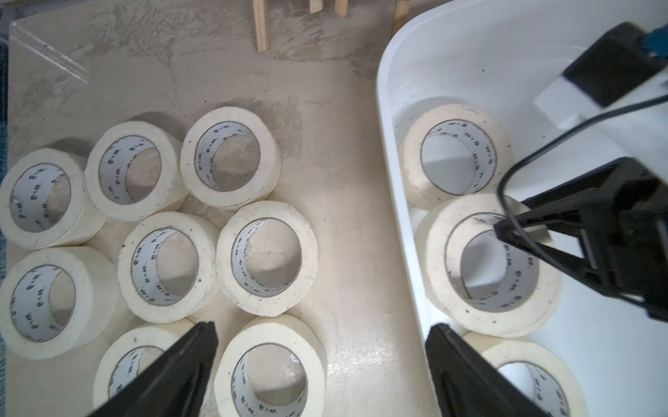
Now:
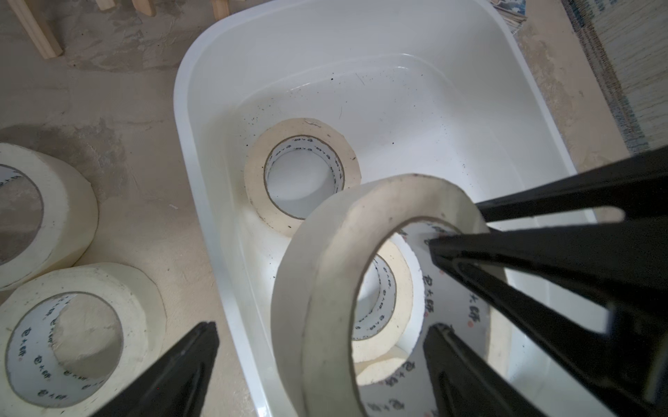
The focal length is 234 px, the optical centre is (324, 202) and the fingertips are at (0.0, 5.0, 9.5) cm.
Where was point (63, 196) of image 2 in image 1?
[272, 148]
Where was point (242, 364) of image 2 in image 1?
[415, 289]
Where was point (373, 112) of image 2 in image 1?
[526, 105]
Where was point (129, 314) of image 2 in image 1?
[307, 242]
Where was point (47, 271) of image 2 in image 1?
[257, 200]
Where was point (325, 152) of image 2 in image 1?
[474, 138]
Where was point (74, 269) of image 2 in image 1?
[275, 202]
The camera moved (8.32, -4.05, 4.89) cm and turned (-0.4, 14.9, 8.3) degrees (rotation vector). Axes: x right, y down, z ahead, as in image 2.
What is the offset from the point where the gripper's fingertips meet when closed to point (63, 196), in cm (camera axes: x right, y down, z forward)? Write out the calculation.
Same point in image 1: (272, 148)
Lens distortion: small
Corrected for the turn = (272, 148) rotated by (0.4, -14.9, -8.3) degrees = (194, 154)
Disparity in x = 194 - 63 = 131 px
Pixels from centre = 194 - 324 = -130 px
Depth = (focal length * move right - pixels from centre * move ahead) / disparity = (234 * 8.32 - (-130) * 4.89) / 131 = (1946.88 - (-635.7)) / 131 = 2582.58 / 131 = 19.7 cm
Right of the camera = (x - centre x) * depth / focal length = (63 - 324) * 19.7 / 234 = -22.0 cm
Down from the camera = (y - centre y) * depth / focal length = (196 - 202) * 19.7 / 234 = -0.5 cm
From the fingertips = (right, down, depth) - fingertips = (-22.0, -0.5, 19.7) - (0.0, 5.0, 9.5) = (-22.0, -5.5, 10.2) cm
Between the fingers? no
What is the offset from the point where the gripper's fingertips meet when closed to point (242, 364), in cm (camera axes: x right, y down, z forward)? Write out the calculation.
Same point in image 1: (415, 289)
Lens distortion: small
Corrected for the turn = (415, 289) rotated by (0.4, -14.9, -8.3) degrees = (361, 272)
Disparity in x = 361 - 242 = 119 px
Pixels from centre = 361 - 324 = 37 px
Depth = (focal length * move right - pixels from centre * move ahead) / disparity = (234 * 8.32 - 37 * 4.89) / 119 = (1946.88 - 180.93) / 119 = 1765.95 / 119 = 14.8 cm
Right of the camera ~ -5.2 cm
Down from the camera ~ 9.5 cm
From the fingertips = (right, down, depth) - fingertips = (-5.2, 9.5, 14.8) - (0.0, 5.0, 9.5) = (-5.2, 4.5, 5.3) cm
Between the fingers? no
